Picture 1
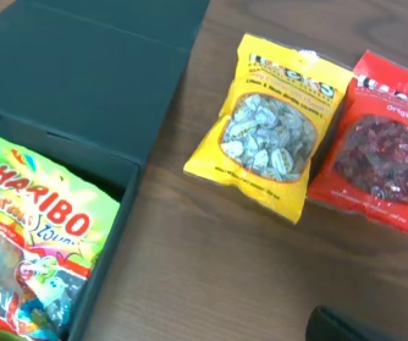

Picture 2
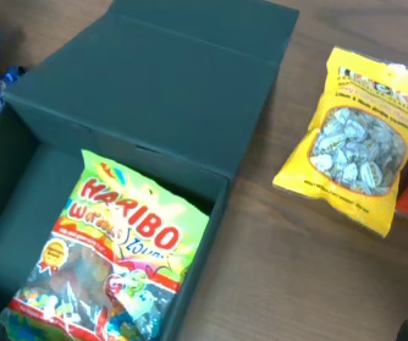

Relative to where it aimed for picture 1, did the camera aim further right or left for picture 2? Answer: left
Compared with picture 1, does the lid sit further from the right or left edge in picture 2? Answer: left
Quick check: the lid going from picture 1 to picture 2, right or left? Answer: right
